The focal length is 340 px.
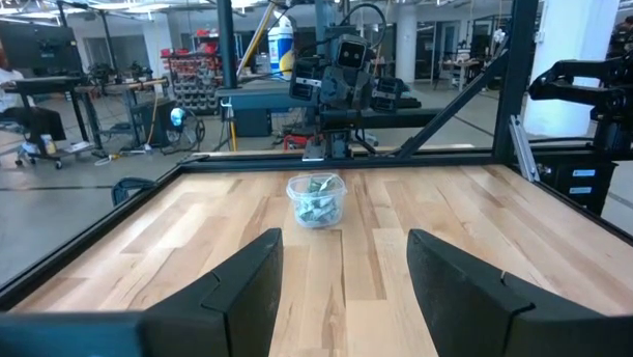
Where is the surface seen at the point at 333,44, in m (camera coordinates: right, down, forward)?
(0.025, -0.206, 0.518)

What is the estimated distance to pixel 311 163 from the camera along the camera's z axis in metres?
0.701

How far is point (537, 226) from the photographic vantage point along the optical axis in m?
0.459

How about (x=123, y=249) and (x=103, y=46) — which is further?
(x=103, y=46)

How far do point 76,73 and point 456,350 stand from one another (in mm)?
3941

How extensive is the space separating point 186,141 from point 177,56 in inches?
35.38

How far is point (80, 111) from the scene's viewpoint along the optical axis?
3.242 m

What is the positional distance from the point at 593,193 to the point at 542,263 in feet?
1.357

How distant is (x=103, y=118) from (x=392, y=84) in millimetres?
3856

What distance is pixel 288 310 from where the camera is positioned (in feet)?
1.109

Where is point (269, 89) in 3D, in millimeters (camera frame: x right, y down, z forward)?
(-130, -247, 942)

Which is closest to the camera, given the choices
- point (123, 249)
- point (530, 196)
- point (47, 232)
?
point (123, 249)

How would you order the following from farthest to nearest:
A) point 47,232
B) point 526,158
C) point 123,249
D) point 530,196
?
point 47,232
point 526,158
point 530,196
point 123,249

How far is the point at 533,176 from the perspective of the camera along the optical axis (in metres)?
0.612

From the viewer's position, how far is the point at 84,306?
346mm

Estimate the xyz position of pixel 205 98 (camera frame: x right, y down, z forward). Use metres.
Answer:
(-1.152, -0.834, 3.492)

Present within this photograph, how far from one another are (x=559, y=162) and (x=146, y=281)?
741 mm

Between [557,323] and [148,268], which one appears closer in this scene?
[557,323]

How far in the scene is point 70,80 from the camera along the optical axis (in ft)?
9.821

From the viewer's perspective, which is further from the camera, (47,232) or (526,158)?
(47,232)

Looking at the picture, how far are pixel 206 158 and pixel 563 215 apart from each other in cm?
67.6

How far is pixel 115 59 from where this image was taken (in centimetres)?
370.3

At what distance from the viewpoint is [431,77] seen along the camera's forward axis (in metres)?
3.600
